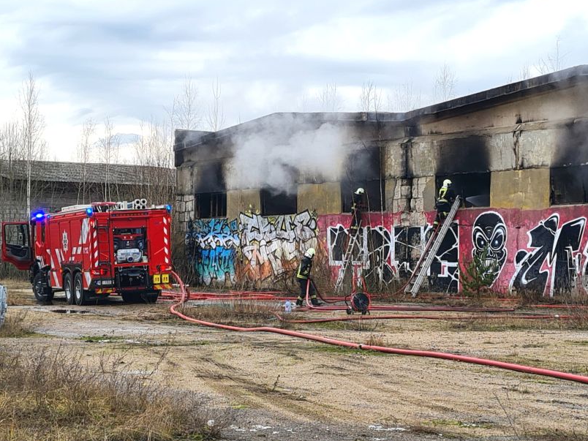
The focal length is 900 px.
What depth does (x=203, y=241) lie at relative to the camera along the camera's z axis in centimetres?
3385

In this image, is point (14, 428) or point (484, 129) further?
point (484, 129)

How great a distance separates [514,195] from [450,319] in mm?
7452

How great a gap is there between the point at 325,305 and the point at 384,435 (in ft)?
49.1

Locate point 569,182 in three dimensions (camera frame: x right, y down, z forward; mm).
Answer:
(7270, -1002, 23416)

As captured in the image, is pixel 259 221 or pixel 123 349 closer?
pixel 123 349

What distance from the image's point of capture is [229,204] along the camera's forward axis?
107 ft

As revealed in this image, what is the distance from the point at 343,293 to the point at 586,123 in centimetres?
881

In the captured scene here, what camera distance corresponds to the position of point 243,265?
31657mm

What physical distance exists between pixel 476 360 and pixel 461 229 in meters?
14.4

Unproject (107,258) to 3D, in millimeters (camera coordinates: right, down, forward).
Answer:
(-4753, 966, 23121)

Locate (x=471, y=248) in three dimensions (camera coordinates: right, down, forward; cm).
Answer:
(494, 78, 2485)

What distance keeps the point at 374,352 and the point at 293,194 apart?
59.1 ft

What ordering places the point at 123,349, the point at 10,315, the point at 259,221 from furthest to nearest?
the point at 259,221, the point at 10,315, the point at 123,349

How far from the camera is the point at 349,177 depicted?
28134 mm

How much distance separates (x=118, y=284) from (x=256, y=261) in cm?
865

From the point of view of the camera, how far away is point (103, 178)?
161 ft

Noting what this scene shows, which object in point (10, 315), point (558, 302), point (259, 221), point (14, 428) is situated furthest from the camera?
point (259, 221)

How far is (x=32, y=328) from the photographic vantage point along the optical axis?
16491mm

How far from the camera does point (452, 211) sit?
2494 centimetres

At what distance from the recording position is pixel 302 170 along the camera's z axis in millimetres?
29691

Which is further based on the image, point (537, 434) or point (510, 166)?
point (510, 166)

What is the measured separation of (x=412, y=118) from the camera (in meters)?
26.5
